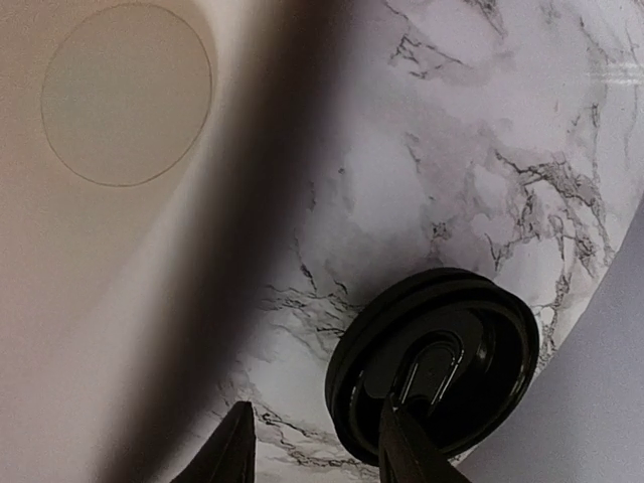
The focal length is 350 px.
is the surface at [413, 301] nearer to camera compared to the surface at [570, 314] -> Yes
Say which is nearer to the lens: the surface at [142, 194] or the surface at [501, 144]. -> The surface at [142, 194] is closest.
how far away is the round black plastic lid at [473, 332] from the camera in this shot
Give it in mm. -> Looks like 134 mm.
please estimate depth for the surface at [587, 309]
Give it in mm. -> Around 182 mm.
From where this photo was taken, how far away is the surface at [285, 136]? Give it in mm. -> Estimated at 114 mm.
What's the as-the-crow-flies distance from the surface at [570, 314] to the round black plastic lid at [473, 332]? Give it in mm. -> ~107 mm
